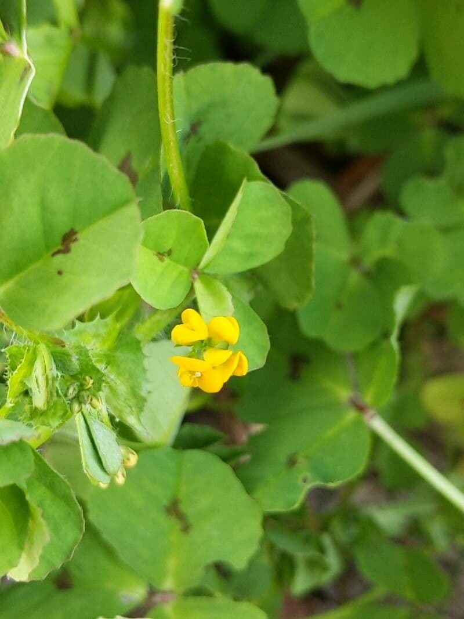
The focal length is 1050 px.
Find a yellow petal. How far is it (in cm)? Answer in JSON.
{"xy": [191, 364], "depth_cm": 10.3}
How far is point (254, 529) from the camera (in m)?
0.121
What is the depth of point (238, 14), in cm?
16.0
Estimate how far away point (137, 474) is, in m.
0.125
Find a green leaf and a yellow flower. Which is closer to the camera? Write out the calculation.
Green leaf: pixel (178, 517), depth ≈ 12.5 cm
Yellow flower: pixel (198, 375), depth ≈ 10.4 cm
Comparison: 10.4 < 12.5
Closer: yellow flower
